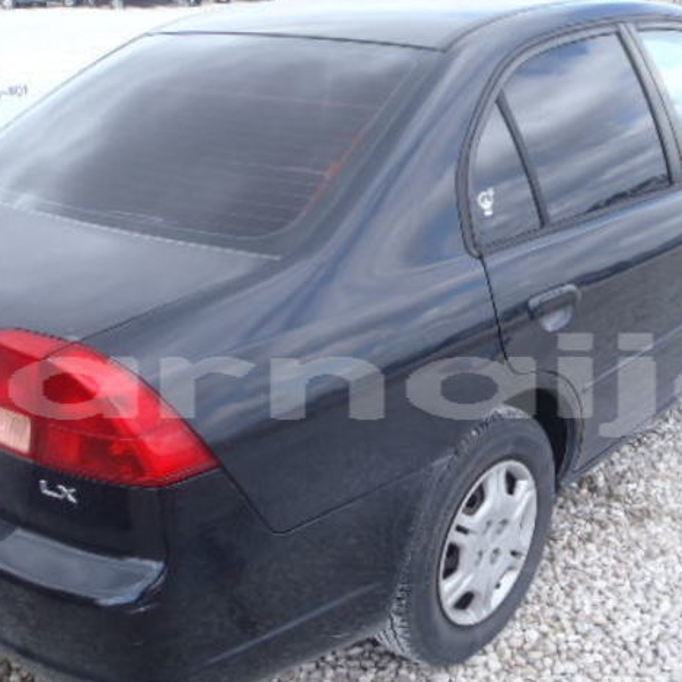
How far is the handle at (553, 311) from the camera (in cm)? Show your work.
Endpoints: (529, 316), (580, 293)
Physical size ≈ 12.2 cm
Size in the image = √((580 − 529)² + (316 − 293)²) = 56 px
Focal length ≈ 940 px
Depth = focal length × physical size ÷ size in the image = 940 × 12.2 ÷ 56 = 204.8 cm
